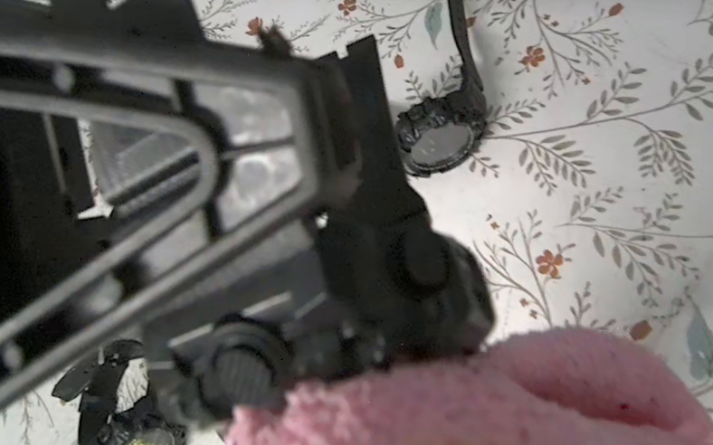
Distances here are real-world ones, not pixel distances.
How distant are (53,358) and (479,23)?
0.356 m

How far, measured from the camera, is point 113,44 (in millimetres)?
72

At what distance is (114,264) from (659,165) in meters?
0.315

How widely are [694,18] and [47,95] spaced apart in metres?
0.358

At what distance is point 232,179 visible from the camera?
0.248 ft

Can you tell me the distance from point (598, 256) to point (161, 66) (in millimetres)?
301

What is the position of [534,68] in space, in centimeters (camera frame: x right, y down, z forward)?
(10.5, -8.8, 36.7)

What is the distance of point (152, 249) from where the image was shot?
80 millimetres

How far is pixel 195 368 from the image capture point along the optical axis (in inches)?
3.41

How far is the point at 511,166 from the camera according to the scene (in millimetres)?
360

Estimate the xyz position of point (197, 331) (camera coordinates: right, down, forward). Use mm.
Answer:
(-22, 13, 85)

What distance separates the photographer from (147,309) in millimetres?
81

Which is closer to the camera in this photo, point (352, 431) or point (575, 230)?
point (352, 431)

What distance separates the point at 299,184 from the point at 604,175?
0.300m

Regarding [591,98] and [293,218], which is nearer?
[293,218]

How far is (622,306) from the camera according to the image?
0.324m

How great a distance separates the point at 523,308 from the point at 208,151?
0.956 feet

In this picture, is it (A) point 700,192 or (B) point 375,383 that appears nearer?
(B) point 375,383

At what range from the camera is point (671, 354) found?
0.313m

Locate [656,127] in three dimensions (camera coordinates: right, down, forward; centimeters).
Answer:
(15.6, -5.0, 33.5)

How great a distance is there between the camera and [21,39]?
7.1cm

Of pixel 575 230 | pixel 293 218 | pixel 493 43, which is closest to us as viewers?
pixel 293 218

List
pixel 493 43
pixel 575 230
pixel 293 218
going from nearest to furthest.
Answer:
pixel 293 218 < pixel 575 230 < pixel 493 43
